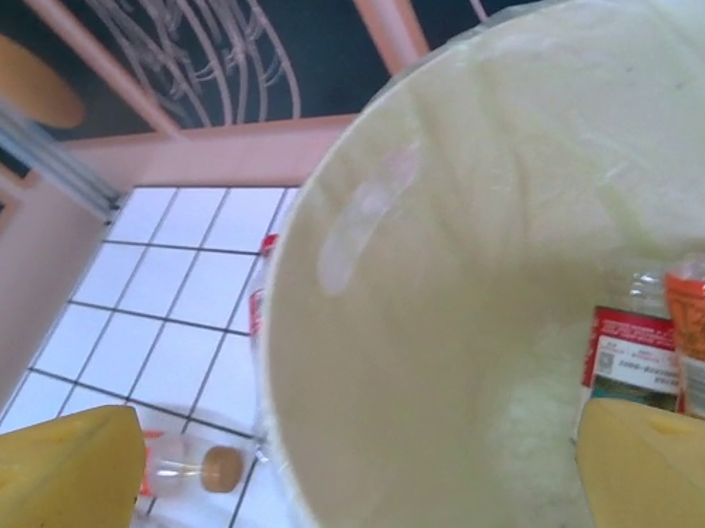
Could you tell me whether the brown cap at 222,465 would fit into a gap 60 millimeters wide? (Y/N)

Y

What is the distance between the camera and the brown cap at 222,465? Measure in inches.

around 19.7 inches

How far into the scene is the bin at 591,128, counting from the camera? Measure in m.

around 0.299 meters

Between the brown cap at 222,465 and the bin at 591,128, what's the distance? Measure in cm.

around 41.3 centimeters

